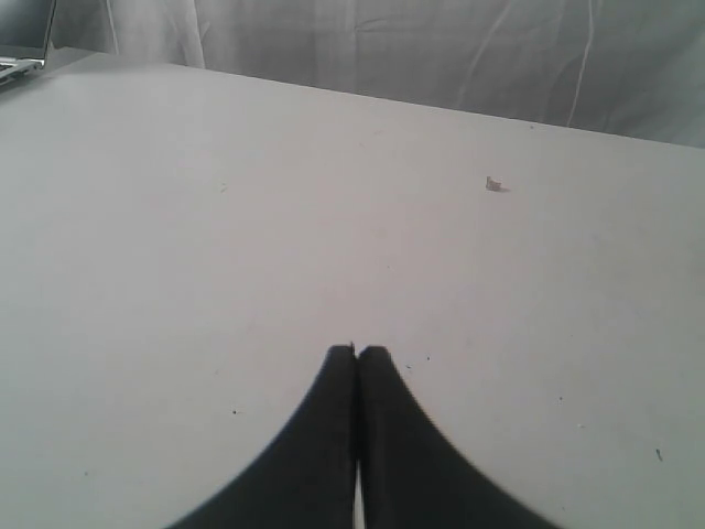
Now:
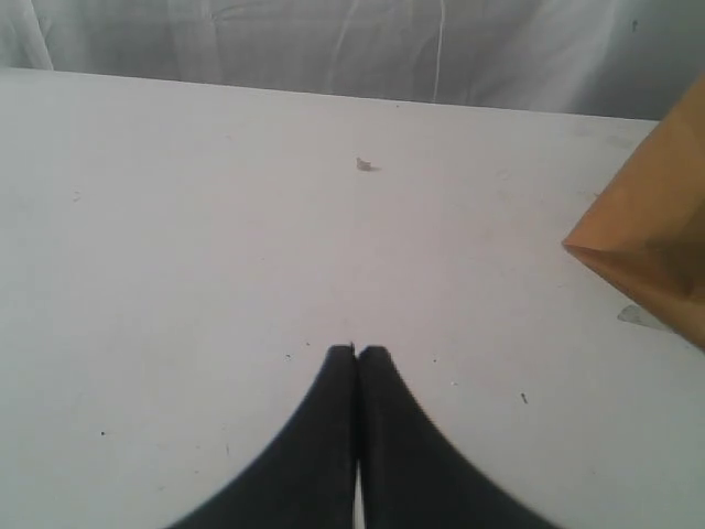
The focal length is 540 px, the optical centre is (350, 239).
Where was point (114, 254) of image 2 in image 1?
[251, 245]
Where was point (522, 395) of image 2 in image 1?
[657, 451]
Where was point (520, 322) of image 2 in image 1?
[657, 371]
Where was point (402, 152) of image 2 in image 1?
[533, 176]
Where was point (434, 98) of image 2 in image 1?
[569, 122]
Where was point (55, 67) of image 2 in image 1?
[207, 66]
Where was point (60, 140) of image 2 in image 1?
[209, 134]
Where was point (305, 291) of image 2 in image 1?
[427, 305]
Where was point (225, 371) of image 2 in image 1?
hidden
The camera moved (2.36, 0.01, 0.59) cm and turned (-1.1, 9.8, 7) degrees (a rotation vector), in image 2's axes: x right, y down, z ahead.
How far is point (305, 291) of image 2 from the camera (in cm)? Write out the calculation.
In image 1: (427, 305)
Lens distortion: small
Corrected for the turn = (427, 305) rotated by (1.1, -9.8, -7) degrees = (341, 290)
Disparity in x = 341 - 305 = 36 px
Pixels from centre = 341 - 350 = -9 px
Depth = (focal length · move right - pixels from centre · move ahead) / disparity = (540 · 2.36 - (-9) · 0.59) / 36 = (1274.4 - (-5.31)) / 36 = 1279.71 / 36 = 35.5 cm
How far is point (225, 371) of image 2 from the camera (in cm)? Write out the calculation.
In image 1: hidden, so can't triangulate
Depth ≈ 30.1 cm
